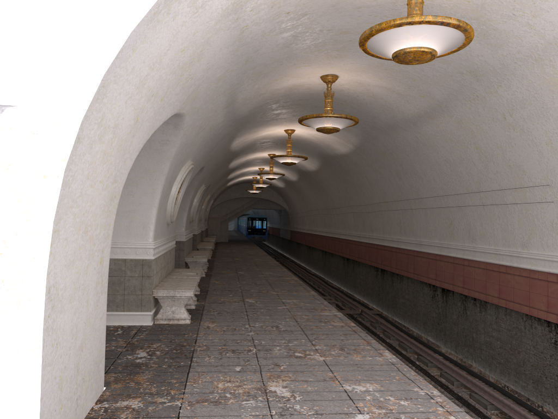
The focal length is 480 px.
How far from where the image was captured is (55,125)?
4.93m

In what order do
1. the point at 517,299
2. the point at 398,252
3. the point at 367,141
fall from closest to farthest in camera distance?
the point at 517,299, the point at 367,141, the point at 398,252

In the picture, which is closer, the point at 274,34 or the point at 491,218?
the point at 274,34

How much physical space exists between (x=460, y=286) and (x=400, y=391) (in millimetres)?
5233

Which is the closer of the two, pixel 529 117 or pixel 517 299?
pixel 529 117

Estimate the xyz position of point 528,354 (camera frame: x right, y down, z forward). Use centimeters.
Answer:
(379, 220, 734)

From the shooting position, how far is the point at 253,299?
31.7ft

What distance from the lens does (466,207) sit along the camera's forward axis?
352 inches

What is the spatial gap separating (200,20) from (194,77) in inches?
46.5

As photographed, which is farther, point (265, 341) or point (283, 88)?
point (283, 88)

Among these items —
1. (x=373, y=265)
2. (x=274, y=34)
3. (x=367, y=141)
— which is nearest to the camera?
(x=274, y=34)

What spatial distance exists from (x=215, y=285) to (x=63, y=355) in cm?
837

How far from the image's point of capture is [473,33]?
415 centimetres

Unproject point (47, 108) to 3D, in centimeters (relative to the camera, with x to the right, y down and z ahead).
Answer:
(-254, -110, 530)

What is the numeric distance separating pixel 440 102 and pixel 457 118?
1.21 ft

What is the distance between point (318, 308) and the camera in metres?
8.89

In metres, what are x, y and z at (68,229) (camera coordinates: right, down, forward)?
(-1.39, 0.13, 3.18)

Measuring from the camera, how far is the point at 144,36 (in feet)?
10.4

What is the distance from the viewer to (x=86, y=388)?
3839 millimetres

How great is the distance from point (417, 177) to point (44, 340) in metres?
8.93

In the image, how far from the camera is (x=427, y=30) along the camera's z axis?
4038 mm

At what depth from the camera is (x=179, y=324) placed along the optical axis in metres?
7.22

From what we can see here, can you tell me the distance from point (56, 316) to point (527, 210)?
6.56 meters
